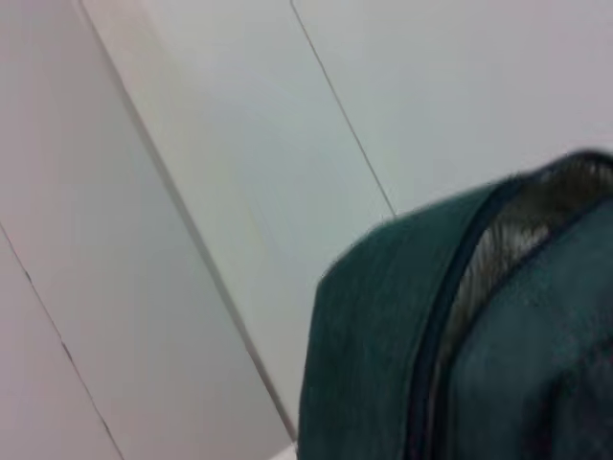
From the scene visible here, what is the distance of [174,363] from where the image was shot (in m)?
1.44

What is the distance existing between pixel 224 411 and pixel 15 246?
64.3cm

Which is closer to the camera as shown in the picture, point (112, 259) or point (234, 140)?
point (234, 140)

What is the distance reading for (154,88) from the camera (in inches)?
48.29

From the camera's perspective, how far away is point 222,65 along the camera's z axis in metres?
0.89

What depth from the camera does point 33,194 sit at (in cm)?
142.9

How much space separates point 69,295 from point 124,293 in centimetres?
12.7

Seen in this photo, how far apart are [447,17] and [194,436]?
4.001 feet

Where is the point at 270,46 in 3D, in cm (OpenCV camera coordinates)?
(-5.5, -24.1, 75.5)

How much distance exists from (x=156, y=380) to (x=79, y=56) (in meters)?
0.84

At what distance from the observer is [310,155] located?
78.2 centimetres

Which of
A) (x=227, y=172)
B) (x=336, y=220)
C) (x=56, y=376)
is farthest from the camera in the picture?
(x=56, y=376)

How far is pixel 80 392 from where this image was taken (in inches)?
54.25

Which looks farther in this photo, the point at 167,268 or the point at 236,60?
the point at 167,268

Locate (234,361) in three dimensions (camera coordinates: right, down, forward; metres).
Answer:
(-0.199, 0.329, 1.474)

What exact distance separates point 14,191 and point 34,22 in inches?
16.80

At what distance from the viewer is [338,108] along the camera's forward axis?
0.69 m

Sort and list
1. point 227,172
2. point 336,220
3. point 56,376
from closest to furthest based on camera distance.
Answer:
1. point 336,220
2. point 227,172
3. point 56,376

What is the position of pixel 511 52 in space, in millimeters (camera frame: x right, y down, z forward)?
(158, -143, 464)

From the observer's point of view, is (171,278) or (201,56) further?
(171,278)

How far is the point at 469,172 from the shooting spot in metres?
0.56

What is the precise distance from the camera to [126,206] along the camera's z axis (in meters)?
1.48

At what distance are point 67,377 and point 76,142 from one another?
57.5cm
